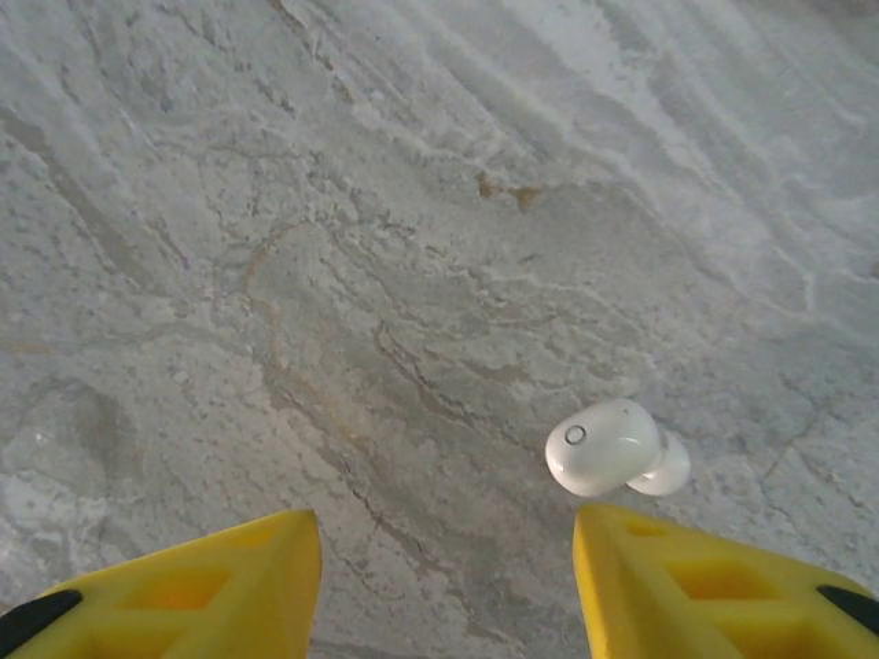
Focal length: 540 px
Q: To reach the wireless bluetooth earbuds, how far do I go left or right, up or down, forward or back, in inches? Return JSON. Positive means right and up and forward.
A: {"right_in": 1.2, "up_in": 0.3, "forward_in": 0.5}
